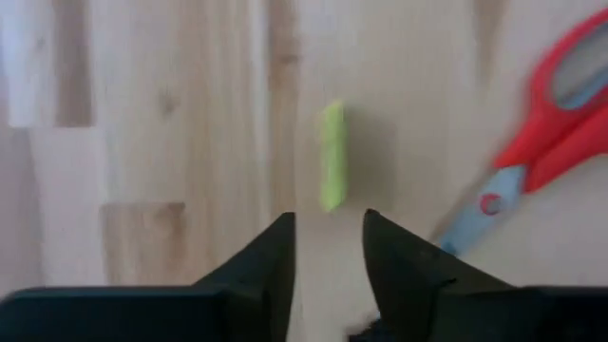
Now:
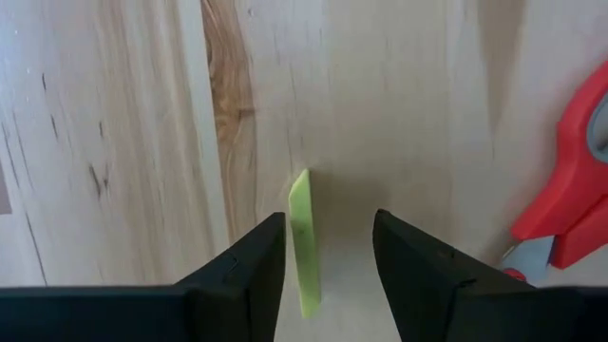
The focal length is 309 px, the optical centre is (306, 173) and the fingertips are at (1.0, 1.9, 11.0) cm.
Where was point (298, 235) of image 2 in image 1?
[328, 151]
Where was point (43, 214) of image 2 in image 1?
[120, 129]
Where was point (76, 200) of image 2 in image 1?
[149, 118]
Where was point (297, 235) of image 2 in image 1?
[327, 151]
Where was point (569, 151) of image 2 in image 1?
[539, 103]
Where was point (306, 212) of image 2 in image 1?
[335, 133]
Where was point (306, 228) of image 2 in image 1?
[334, 146]
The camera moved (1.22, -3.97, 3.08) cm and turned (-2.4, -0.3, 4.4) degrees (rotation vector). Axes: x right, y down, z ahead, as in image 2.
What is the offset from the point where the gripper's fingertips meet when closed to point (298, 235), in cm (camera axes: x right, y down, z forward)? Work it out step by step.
Same point in image 1: (328, 151)
Lens distortion: small
Without the rotation = (328, 151) rotated by (2.4, 0.3, -4.4) degrees = (327, 136)
Shift in y = 136 - 235 = -99 px
Pixels from centre = 136 - 173 = -37 px
Depth = (focal length × move down - pixels from centre × move ahead) / shift = (309 × (-3.97) - (-37) × 3.08) / (-99) = (-1226.73 - (-113.96)) / (-99) = -1112.77 / (-99) = 11.2 cm
Right of the camera = (x - centre x) × depth / focal length = (298 - 306) × 11.2 / 309 = -0.3 cm
Down from the camera = (y - centre y) × depth / focal length = (235 - 173) × 11.2 / 309 = 2.2 cm
Offset = (right, down, depth) - fingertips = (-0.3, 2.2, 11.2) - (1.0, 1.9, 11.0) = (-1.3, 0.3, 0.2) cm
Is that point where the fingertips would close? yes
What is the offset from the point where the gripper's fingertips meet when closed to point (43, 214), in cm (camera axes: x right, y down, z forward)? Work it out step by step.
Same point in image 1: (120, 129)
Lens distortion: small
Without the rotation = (120, 129) rotated by (2.4, 0.3, -4.4) degrees = (118, 130)
Shift in y = 130 - 214 = -84 px
Pixels from centre = 130 - 173 = -43 px
Depth = (focal length × move down - pixels from centre × move ahead) / shift = (309 × (-3.97) - (-43) × 3.08) / (-84) = (-1226.73 - (-132.44)) / (-84) = -1094.29 / (-84) = 13.0 cm
Right of the camera ≈ -11.2 cm
Down from the camera ≈ 1.8 cm
Offset = (right, down, depth) - fingertips = (-11.2, 1.8, 13.0) - (1.0, 1.9, 11.0) = (-12.2, -0.1, 2.0) cm
Is that point where the fingertips would close? no
